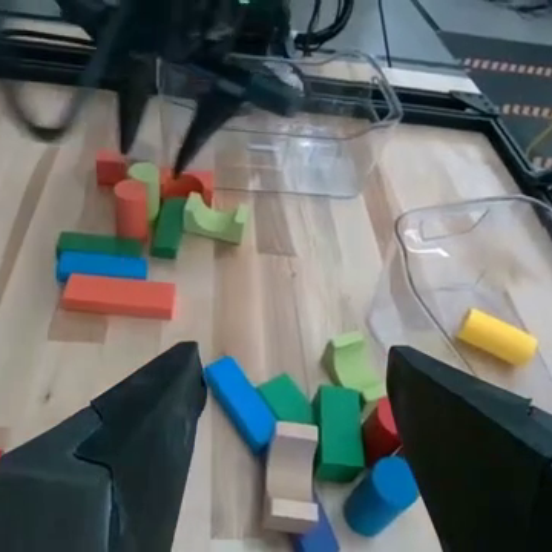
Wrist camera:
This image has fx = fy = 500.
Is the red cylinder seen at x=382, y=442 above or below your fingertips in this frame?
Below

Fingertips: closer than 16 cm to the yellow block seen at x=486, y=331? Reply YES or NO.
NO

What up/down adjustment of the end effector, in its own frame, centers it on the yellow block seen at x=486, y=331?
Down: 14 cm

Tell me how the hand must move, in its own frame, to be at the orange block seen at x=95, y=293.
Left: 14 cm, down: 10 cm, forward: 29 cm

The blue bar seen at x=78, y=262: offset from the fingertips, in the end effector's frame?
Left: 17 cm, down: 8 cm, forward: 32 cm

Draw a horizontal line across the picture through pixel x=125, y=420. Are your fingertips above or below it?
Above

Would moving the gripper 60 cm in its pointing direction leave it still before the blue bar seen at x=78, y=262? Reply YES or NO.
NO

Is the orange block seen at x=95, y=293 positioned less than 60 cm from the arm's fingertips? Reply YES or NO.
YES

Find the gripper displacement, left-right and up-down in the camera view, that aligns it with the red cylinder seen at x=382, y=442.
Right: 8 cm, down: 16 cm

